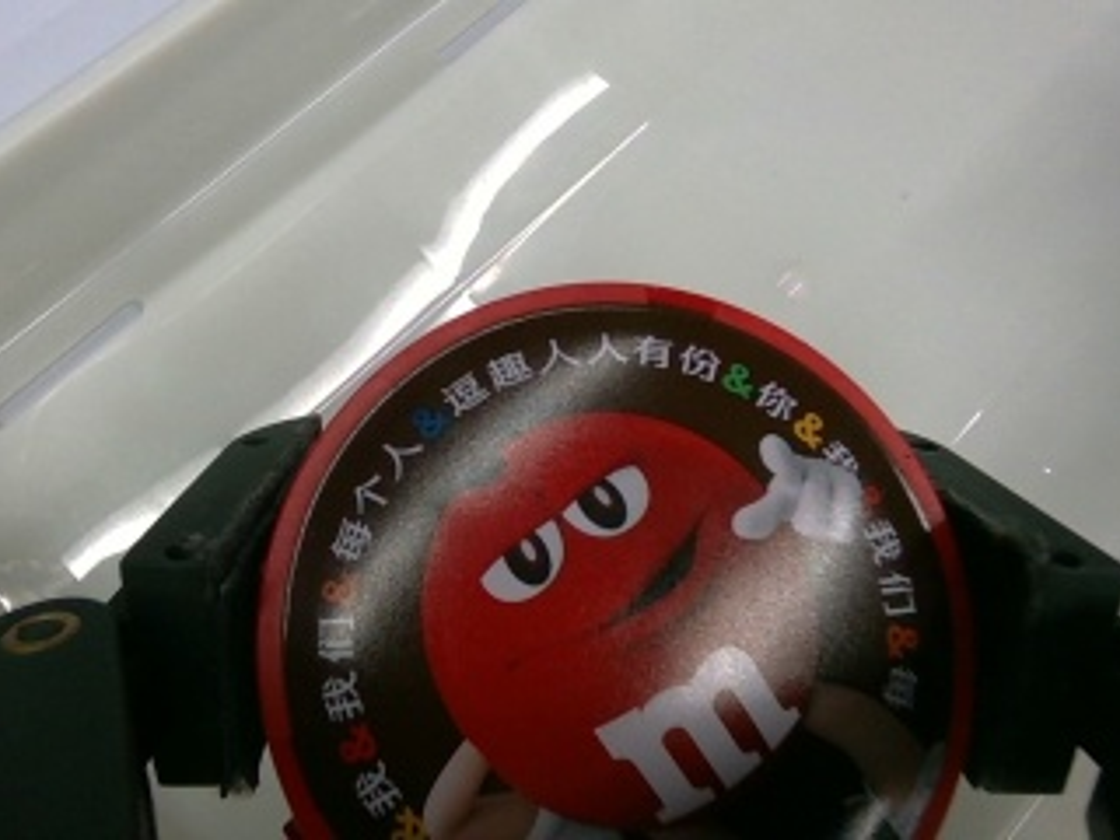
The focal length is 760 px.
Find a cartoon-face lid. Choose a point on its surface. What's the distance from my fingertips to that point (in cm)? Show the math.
Where the fingertips would meet: at (576, 470), depth ≈ 11.4 cm
Cartoon-face lid: at (617, 617), depth ≈ 6.7 cm
Forward = object depth − fingertip depth = 6.7 − 11.4 = -4.7 cm
Right of the fingertips ≈ 0.0 cm
Down from the fingertips ≈ 1.0 cm
Total distance = √(forward² + right² + down²) = √((-4.7)² + 0.0² + 1.0²) = 4.8 cm
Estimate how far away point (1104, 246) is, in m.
0.167
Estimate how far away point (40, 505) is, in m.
0.143
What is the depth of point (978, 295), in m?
0.163
